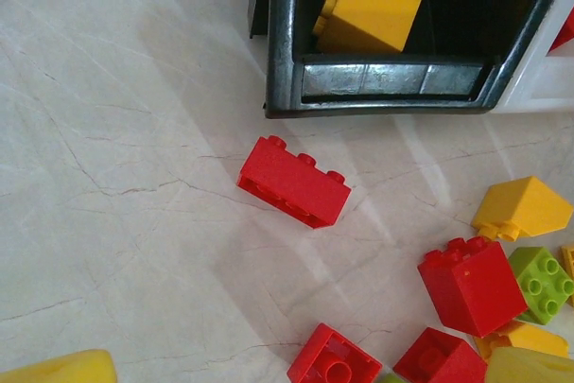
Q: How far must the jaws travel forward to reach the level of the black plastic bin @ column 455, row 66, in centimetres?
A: 12.1
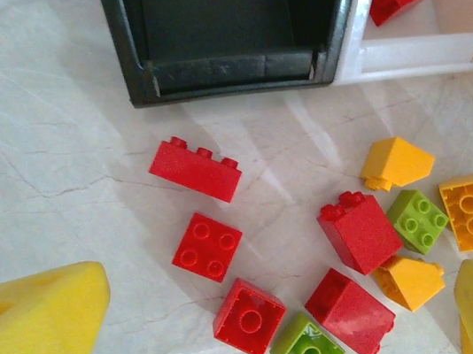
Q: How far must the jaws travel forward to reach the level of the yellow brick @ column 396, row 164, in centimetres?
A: 12.6
